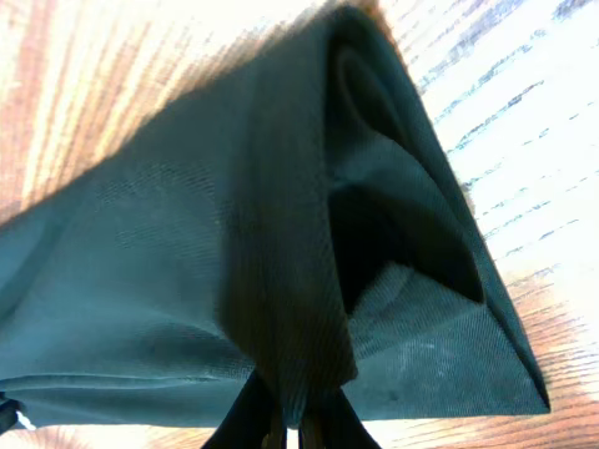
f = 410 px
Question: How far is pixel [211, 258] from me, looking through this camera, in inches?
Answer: It's roughly 5.5 in from the lens.

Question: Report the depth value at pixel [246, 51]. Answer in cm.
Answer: 10.8 cm.

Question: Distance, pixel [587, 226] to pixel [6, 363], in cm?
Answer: Estimated: 32.0 cm.

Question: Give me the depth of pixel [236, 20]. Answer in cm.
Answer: Around 10.3 cm.

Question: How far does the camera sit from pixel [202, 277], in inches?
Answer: Approximately 5.9 in.

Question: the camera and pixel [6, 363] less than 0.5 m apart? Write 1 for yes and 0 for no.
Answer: 1

